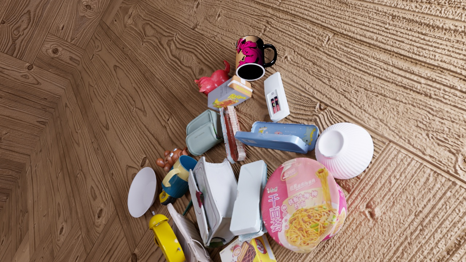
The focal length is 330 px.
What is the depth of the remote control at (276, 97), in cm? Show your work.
Edge pixels: (270, 76), (281, 119)
Actual span across the line of sight ≈ 11.8 cm
Span in pixels = √((281 - 270)² + (119 - 76)²) = 44 px
Depth = focal length · actual span / span in pixels = 330 · 11.8 / 44 = 88.5 cm
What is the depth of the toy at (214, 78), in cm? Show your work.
Edge pixels: (198, 88), (230, 67)
Actual span across the line of sight ≈ 11.7 cm
Span in pixels = √((230 - 198)² + (88 - 67)²) = 38 px
Depth = focal length · actual span / span in pixels = 330 · 11.7 / 38 = 101.6 cm
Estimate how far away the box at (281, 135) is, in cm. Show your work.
Edge pixels: (235, 134), (316, 139)
Actual span across the line of sight ≈ 19.7 cm
Span in pixels = √((316 - 235)² + (139 - 134)²) = 81 px
Depth = focal length · actual span / span in pixels = 330 · 19.7 / 81 = 80.3 cm
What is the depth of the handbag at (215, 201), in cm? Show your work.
Edge pixels: (203, 156), (222, 245)
Actual span across the line of sight ≈ 23.3 cm
Span in pixels = √((222 - 203)² + (245 - 156)²) = 91 px
Depth = focal length · actual span / span in pixels = 330 · 23.3 / 91 = 84.5 cm
